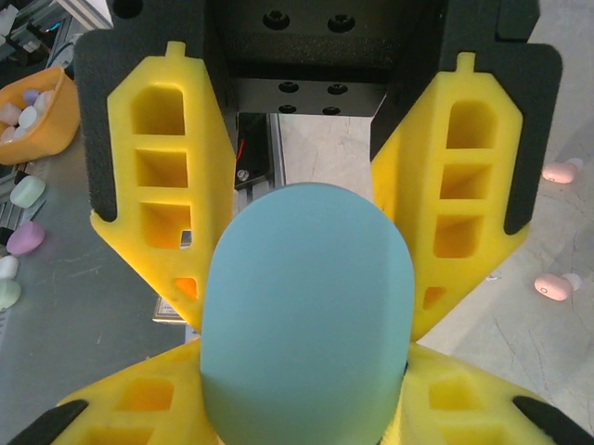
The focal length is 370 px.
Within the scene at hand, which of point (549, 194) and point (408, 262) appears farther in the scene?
point (549, 194)

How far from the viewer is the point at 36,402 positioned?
1.457ft

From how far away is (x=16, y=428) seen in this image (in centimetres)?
44.2

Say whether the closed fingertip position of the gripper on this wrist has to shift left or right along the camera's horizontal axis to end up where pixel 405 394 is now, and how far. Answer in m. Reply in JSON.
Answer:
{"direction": "right", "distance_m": 0.019}

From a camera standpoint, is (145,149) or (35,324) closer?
(145,149)

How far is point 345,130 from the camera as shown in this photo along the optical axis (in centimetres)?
40.1

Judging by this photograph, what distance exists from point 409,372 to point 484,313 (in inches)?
9.50

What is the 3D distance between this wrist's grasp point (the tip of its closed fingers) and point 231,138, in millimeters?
64

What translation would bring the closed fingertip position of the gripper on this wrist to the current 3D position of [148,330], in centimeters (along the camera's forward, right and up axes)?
(32.2, -16.7, -8.7)

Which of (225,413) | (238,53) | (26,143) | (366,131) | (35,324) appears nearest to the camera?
(225,413)

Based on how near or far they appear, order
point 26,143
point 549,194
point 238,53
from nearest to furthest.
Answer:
point 238,53, point 549,194, point 26,143

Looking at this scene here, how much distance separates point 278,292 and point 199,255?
0.021 meters

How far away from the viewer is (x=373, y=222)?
0.068 m

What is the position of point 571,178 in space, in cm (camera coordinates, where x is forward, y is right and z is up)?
(28.1, 21.7, 3.5)

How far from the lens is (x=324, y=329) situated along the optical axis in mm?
68

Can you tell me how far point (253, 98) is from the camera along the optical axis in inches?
4.74

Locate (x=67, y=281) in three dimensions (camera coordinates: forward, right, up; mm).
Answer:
(512, -319, -82)

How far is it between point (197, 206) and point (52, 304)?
0.546 meters

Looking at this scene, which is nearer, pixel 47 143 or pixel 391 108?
pixel 391 108

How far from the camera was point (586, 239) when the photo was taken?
0.870 feet

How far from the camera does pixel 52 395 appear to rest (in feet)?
1.436

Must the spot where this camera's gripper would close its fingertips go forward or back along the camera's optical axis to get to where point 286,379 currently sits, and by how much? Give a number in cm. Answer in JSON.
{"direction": "back", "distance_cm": 2.5}

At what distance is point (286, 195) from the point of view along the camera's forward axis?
68 mm

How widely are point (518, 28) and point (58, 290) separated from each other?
59.4cm

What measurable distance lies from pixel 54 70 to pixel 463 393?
2.676 ft

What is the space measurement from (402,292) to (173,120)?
6.1 centimetres

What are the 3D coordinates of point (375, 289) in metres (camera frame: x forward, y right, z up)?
(0.068, 0.016, -0.012)
